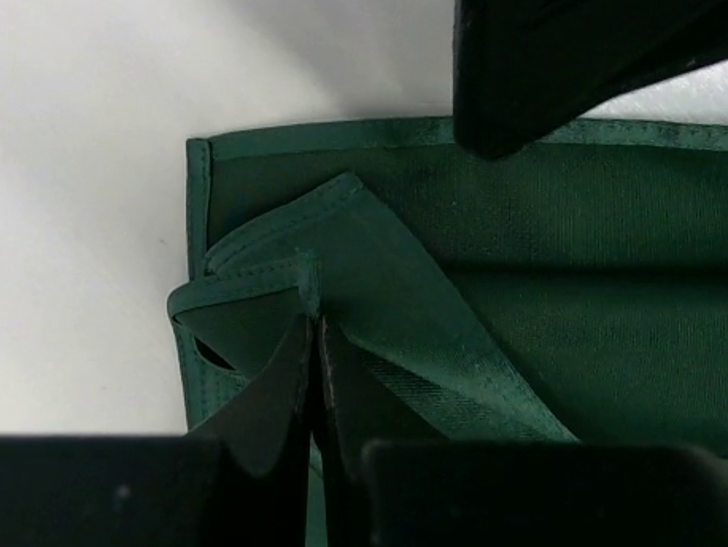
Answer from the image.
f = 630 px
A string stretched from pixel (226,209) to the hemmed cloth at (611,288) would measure 0.111 m.
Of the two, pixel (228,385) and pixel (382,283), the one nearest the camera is pixel (382,283).
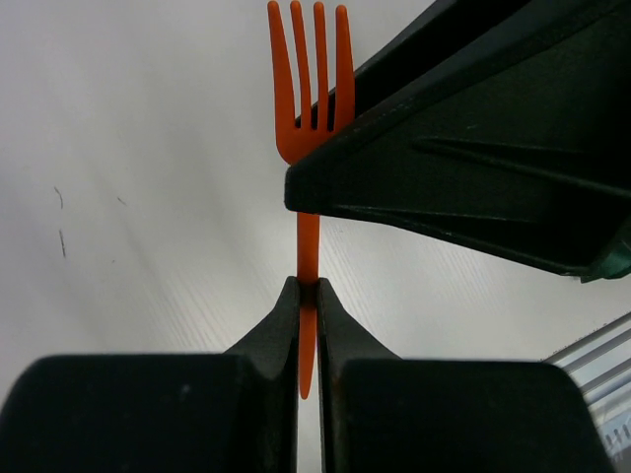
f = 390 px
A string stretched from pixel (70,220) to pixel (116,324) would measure 0.103 m.
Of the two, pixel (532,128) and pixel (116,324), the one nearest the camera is pixel (532,128).
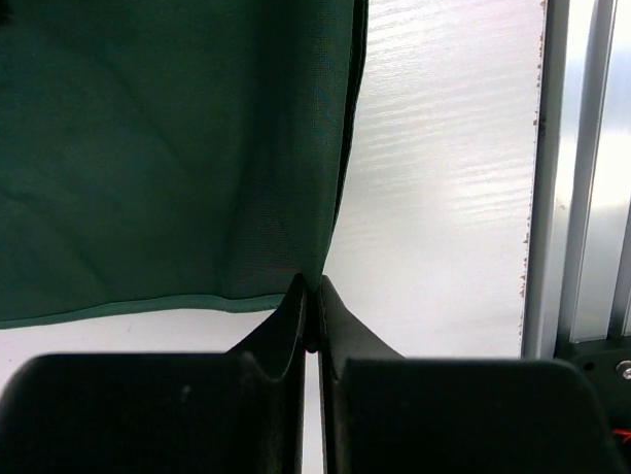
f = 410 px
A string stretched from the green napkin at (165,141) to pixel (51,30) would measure 0.059 m.
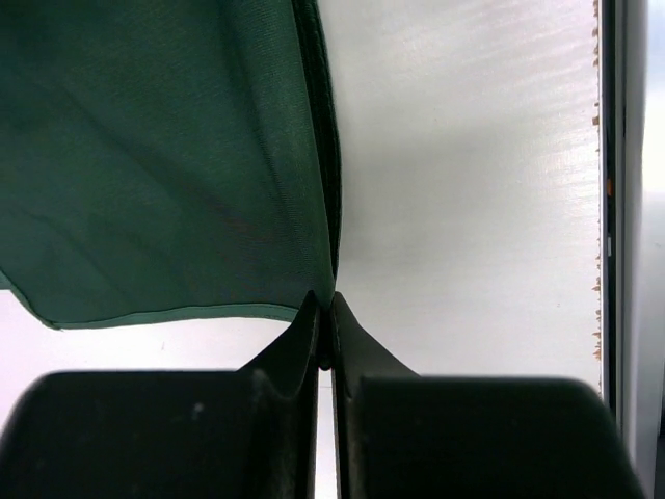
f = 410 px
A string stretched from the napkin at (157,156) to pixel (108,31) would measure 0.046 m.
